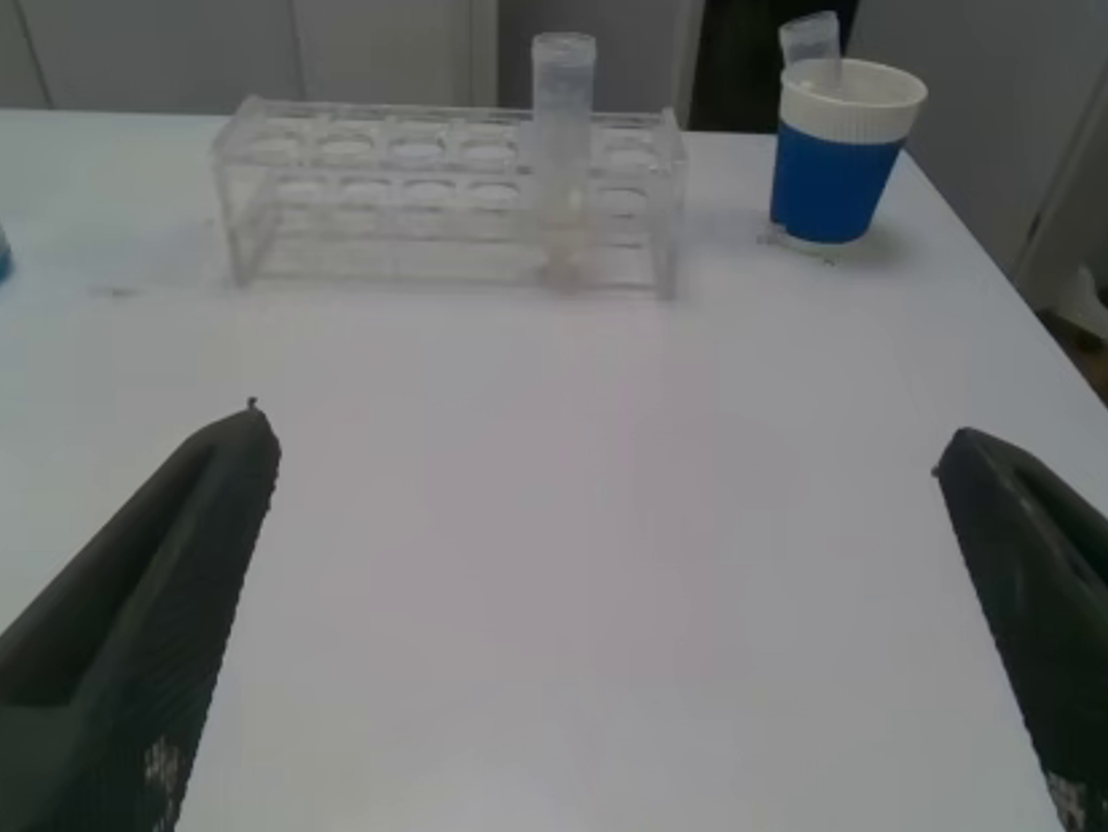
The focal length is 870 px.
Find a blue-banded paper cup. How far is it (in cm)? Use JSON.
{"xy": [849, 119], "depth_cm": 45.6}
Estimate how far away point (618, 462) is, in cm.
37.1
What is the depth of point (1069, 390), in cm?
42.1
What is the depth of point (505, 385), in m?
0.409
